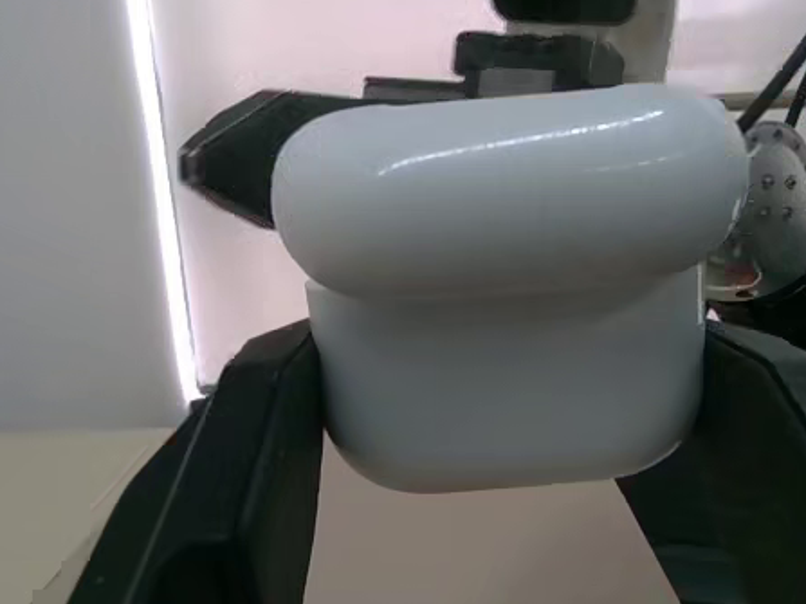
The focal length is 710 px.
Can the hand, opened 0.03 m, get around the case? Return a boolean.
False
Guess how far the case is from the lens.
It's about 0.087 m away.
